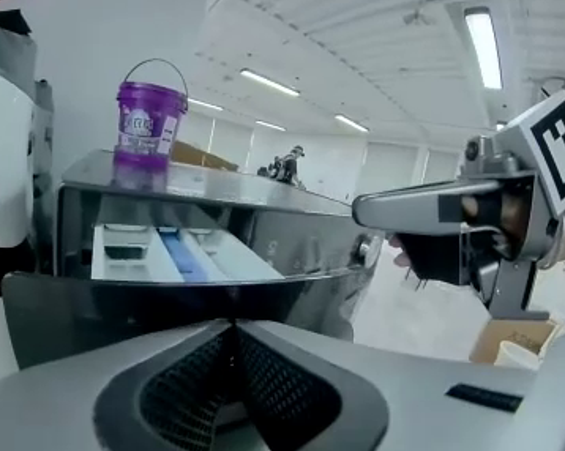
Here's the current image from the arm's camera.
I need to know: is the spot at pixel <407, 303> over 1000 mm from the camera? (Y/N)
Y
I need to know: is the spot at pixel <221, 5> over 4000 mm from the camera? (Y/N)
N
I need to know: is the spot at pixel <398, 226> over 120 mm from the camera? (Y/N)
Y
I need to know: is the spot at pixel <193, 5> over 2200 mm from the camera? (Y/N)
N
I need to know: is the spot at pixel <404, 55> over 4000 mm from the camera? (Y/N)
N
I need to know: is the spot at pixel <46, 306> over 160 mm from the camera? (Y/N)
N
